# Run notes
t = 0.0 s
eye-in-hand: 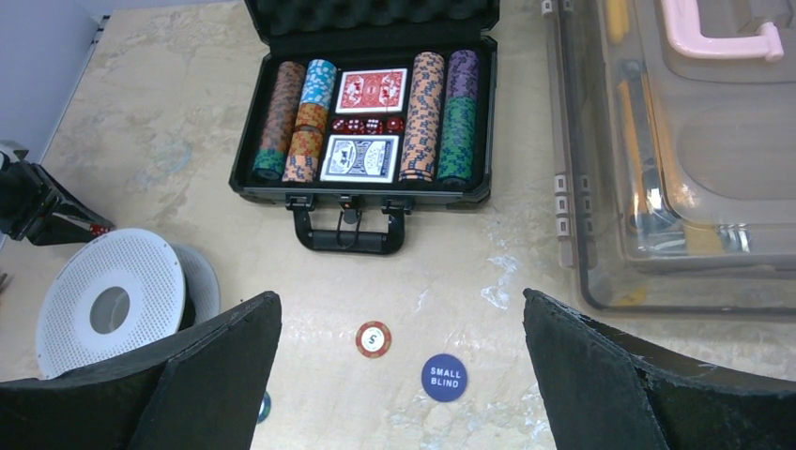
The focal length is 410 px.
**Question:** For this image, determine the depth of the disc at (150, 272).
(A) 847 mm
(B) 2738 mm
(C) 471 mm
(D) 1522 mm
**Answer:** C

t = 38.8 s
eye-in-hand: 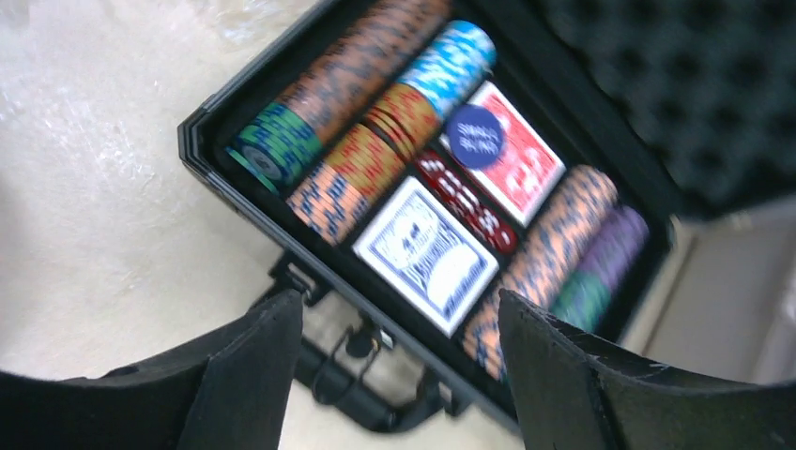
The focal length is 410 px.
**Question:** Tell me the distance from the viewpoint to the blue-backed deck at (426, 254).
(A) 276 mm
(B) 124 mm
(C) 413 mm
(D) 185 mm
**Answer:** A

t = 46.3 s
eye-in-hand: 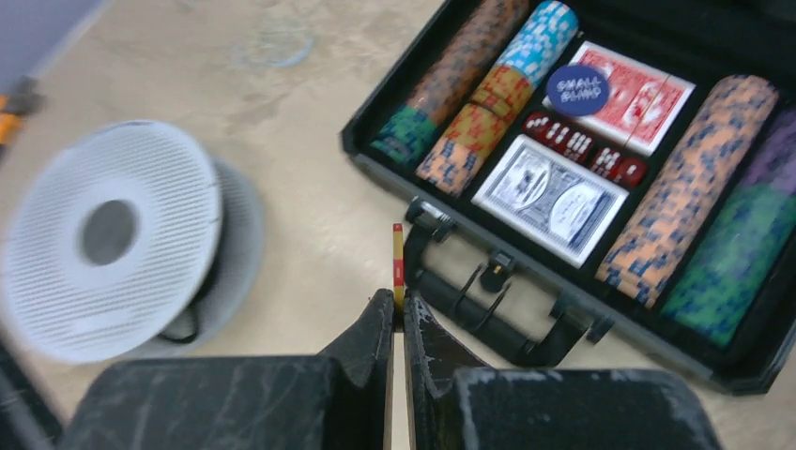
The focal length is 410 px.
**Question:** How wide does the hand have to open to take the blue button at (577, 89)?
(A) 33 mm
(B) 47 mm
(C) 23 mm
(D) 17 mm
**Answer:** B

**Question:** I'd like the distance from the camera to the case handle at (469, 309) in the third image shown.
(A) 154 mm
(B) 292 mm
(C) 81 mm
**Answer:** B

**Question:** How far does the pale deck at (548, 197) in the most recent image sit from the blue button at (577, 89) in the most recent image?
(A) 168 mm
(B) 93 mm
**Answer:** B

